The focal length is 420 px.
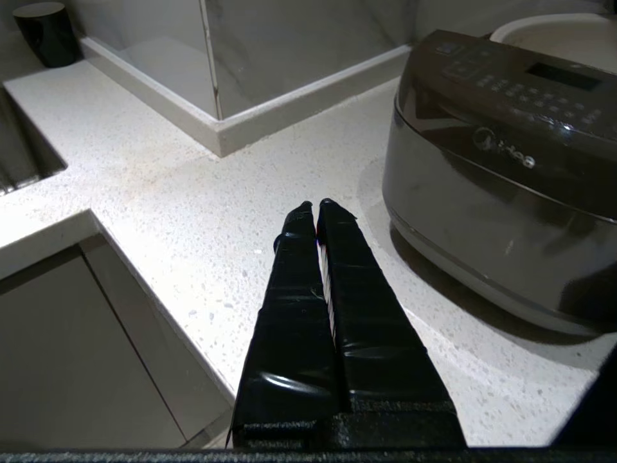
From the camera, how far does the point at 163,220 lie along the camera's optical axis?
46.7cm

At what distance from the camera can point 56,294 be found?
20.51 inches

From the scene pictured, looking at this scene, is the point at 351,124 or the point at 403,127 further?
the point at 351,124

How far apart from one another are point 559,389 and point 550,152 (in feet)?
0.631

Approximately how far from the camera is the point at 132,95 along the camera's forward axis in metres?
0.690

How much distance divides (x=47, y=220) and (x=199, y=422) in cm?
67.3

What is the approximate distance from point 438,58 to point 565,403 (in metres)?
0.274

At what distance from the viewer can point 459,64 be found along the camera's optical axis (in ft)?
0.980

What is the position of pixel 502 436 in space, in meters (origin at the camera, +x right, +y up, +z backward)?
(0.138, -0.146, -0.300)

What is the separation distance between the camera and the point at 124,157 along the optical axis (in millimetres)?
556

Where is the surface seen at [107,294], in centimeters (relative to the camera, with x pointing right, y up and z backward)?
(-29.2, -9.1, -58.5)

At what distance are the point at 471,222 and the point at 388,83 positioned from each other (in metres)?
0.485

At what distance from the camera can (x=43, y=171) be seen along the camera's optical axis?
581 millimetres

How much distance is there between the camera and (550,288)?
0.293m

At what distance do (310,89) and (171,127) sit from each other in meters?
0.215

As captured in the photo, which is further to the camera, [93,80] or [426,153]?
[93,80]

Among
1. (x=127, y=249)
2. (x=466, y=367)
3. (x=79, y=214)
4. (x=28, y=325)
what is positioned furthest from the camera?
(x=28, y=325)

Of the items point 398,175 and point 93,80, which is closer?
point 398,175

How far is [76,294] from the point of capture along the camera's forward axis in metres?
0.544

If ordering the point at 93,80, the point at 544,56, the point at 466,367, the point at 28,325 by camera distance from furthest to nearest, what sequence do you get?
1. the point at 93,80
2. the point at 28,325
3. the point at 466,367
4. the point at 544,56

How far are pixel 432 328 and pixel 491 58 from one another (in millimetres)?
218

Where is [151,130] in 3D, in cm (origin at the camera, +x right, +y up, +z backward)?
(-23.5, 15.1, -60.9)

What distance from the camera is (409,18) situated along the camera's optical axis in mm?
714
